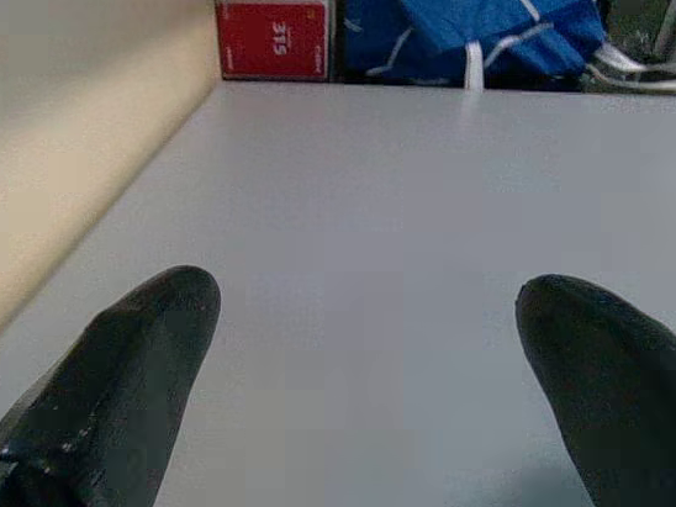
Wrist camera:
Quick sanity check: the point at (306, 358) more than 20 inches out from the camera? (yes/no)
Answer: no
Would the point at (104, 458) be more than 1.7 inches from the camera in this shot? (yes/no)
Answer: yes
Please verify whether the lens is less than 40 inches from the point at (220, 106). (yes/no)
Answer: yes
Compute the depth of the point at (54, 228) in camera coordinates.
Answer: about 12.7 inches
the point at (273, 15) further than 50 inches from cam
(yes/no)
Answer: no
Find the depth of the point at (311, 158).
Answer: about 18.4 inches
